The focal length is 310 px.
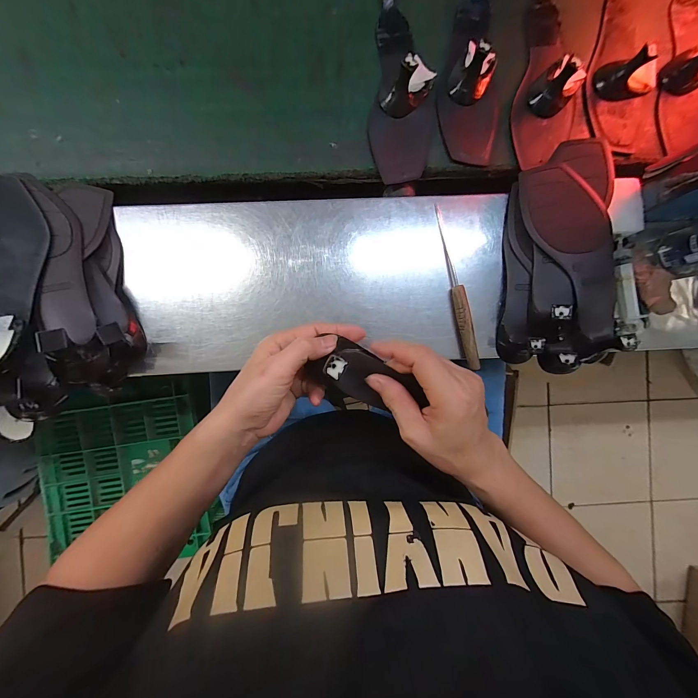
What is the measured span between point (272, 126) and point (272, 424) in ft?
1.180

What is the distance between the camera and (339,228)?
1.202ft

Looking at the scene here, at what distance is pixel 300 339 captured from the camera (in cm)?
24.8

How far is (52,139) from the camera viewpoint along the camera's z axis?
371mm

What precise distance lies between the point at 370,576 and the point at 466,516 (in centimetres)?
8.2

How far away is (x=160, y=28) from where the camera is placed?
1.233 feet

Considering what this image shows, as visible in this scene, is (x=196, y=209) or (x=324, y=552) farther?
(x=196, y=209)

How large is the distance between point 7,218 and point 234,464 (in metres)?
0.343

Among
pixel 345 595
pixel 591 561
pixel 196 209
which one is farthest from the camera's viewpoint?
pixel 196 209

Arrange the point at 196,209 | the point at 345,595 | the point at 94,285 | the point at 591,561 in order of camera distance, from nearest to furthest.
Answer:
the point at 345,595 < the point at 591,561 < the point at 94,285 < the point at 196,209

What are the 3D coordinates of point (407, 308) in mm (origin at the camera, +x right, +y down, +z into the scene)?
(70, -49, 371)

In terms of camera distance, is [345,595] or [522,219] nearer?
[345,595]

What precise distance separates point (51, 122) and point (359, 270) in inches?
16.25

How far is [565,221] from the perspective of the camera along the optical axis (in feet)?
1.116

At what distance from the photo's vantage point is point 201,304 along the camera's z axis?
1.182ft

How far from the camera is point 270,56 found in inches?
14.86

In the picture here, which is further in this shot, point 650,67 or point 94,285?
point 650,67

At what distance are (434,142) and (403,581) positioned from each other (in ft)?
1.478

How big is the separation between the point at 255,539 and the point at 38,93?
1.839ft

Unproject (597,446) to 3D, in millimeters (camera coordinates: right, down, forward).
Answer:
(1010, 396, 1254)

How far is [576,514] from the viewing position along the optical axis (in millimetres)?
1274

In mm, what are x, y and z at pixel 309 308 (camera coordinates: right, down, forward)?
(-47, -48, 370)

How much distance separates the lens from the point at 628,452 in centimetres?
126.3
